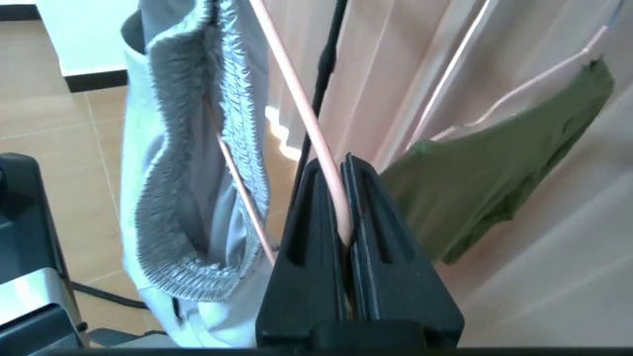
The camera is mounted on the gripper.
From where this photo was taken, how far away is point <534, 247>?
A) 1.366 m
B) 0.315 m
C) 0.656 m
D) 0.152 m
C
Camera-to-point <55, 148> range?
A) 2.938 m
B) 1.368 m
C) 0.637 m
B
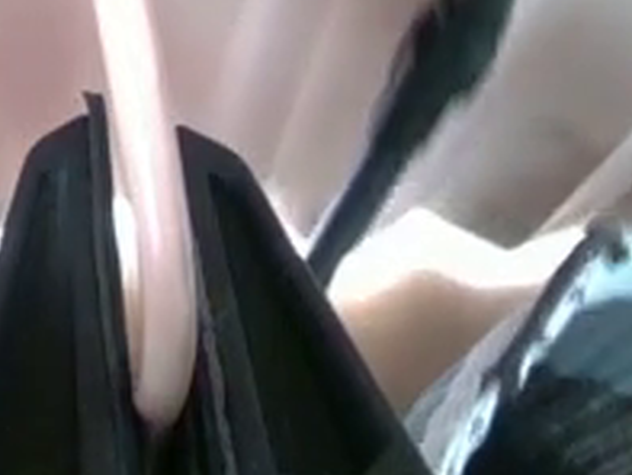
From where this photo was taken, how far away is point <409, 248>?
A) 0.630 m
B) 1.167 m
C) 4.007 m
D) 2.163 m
B
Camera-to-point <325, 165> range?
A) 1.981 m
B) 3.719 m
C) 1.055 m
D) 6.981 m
C
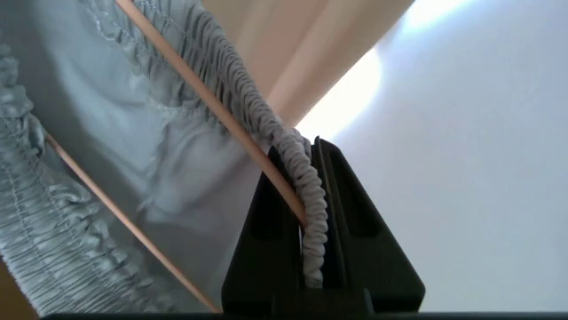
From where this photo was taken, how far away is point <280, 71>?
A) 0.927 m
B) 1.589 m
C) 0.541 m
A
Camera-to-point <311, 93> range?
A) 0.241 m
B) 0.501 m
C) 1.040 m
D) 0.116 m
C
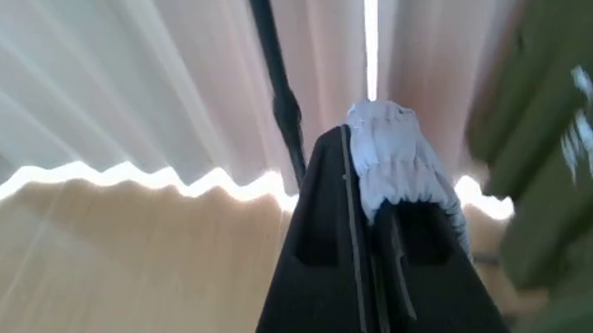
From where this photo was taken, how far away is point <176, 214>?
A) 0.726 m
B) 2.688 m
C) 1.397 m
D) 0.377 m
C
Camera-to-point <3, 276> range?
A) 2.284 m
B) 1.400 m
B
